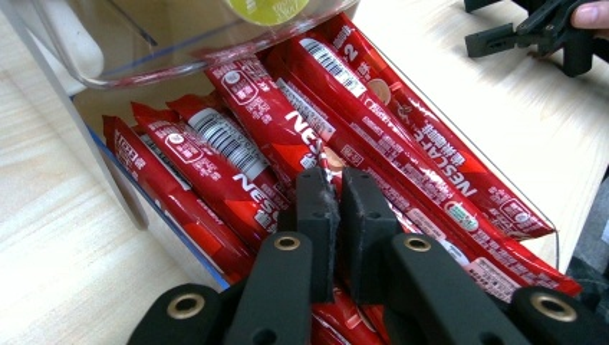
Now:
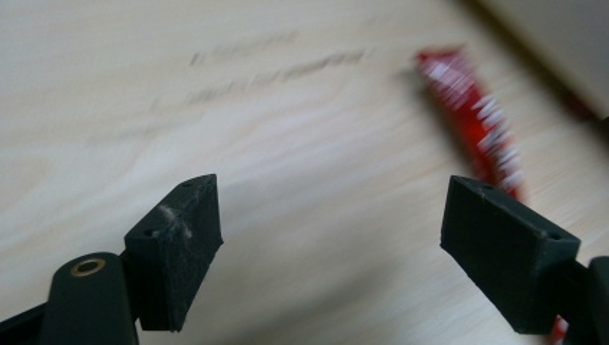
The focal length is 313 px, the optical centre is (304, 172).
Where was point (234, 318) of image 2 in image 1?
out of view
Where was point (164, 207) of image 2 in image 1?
on the gripper
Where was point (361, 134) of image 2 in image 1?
out of view
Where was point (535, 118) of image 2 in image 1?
[112, 234]
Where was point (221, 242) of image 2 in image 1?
out of view
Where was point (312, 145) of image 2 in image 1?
out of view
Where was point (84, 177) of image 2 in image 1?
out of view
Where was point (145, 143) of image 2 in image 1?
out of view
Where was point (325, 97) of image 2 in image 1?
out of view
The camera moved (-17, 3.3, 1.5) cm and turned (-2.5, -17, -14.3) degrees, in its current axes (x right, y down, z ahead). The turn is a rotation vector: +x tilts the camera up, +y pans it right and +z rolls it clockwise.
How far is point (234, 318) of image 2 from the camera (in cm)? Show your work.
In image 1: out of view, so can't triangulate
Depth by eye: about 10.9 cm
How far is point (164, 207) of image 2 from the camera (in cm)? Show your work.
In image 1: it moves with the camera, so can't triangulate
Depth by eye: about 7.3 cm
